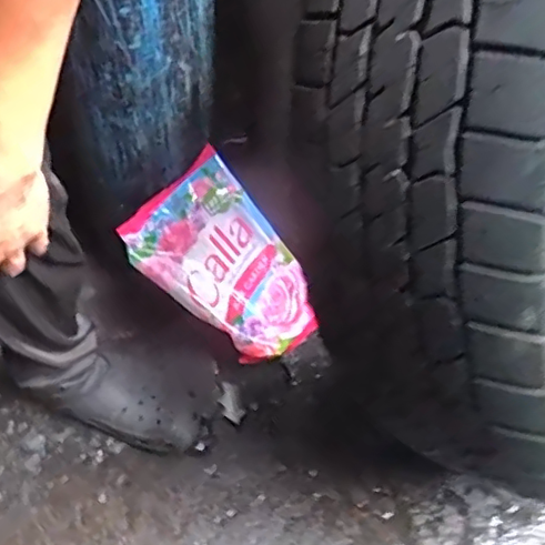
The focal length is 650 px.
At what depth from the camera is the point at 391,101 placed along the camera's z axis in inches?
17.69

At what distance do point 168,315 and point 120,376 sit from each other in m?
0.147

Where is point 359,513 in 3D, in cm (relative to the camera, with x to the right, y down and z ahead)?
(11.4, 31.6, 84.1)

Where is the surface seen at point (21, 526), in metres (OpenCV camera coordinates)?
(-0.324, 0.329, 0.822)

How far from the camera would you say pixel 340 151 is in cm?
48.3

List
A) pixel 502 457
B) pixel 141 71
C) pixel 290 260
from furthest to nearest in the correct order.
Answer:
pixel 290 260 → pixel 141 71 → pixel 502 457

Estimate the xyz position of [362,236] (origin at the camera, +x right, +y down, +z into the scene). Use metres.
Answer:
(0.068, -0.027, 0.491)

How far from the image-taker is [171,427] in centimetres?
87.1

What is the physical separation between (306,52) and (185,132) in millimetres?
340

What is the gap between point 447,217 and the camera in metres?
0.434

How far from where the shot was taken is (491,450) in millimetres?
527

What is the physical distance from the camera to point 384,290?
1.595 ft

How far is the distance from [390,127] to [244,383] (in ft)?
1.881

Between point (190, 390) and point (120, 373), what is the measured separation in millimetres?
103

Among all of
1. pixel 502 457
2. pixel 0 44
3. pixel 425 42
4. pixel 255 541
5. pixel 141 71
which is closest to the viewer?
pixel 0 44

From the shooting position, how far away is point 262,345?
93.4 cm

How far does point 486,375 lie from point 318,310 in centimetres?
16.9

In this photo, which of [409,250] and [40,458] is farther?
[40,458]

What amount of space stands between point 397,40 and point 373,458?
60.0 cm

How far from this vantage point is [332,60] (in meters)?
0.483

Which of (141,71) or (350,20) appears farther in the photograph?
(141,71)

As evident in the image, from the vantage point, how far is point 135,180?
866mm

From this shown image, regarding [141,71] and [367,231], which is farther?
[141,71]
